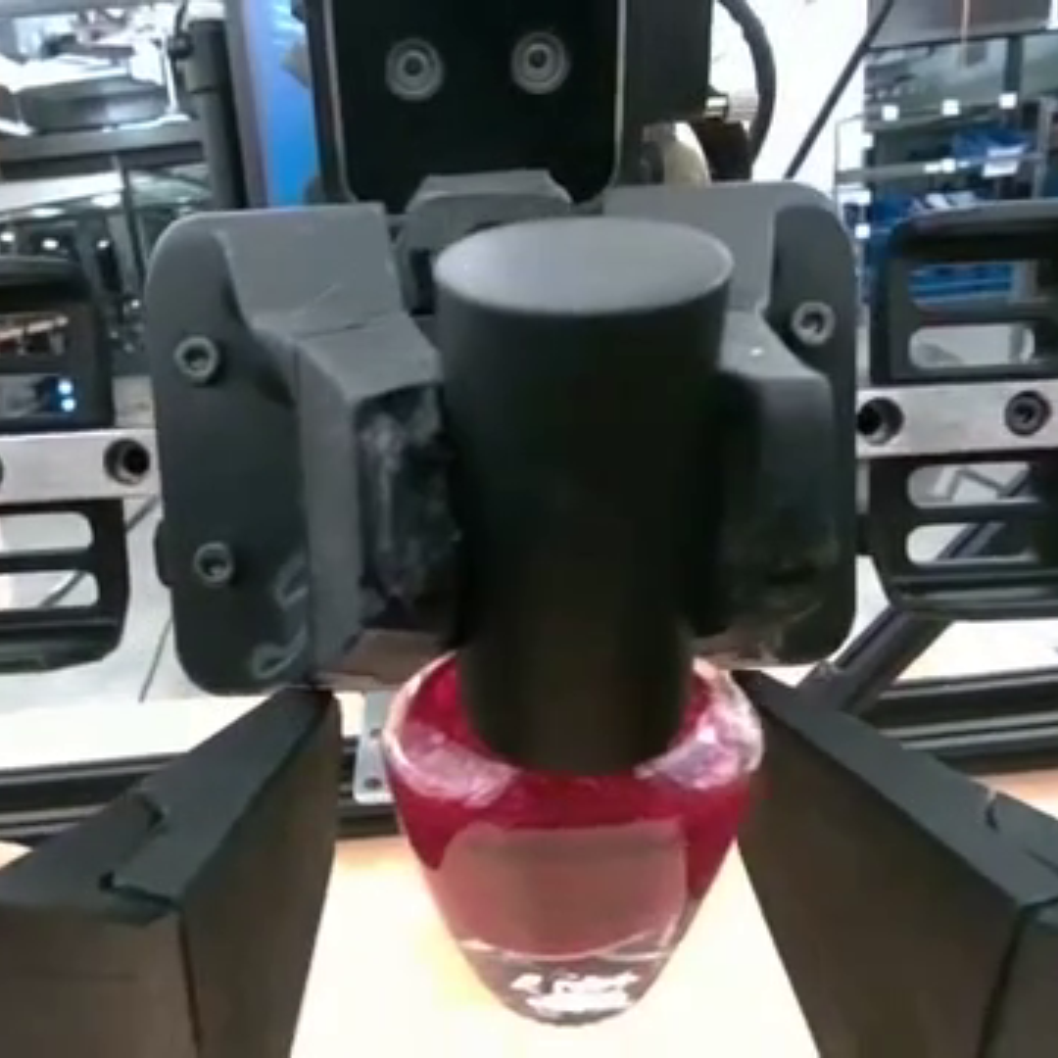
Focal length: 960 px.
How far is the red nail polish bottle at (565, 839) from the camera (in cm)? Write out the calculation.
Actual size ≈ 2.3 cm
Edge pixels: (407, 836), (733, 844)
Size in pixels = √((733 - 407)² + (844 - 836)²) = 326 px
Depth = focal length · actual size / size in pixels = 960 · 2.3 / 326 = 6.8 cm
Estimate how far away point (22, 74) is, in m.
4.51
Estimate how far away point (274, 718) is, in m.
0.09
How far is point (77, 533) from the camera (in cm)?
14.5
